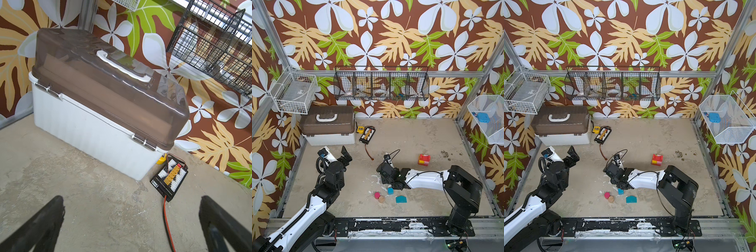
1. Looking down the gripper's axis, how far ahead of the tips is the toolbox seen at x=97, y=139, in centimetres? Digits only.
21.2
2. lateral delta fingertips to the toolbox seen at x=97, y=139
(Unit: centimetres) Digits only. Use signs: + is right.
-7.5
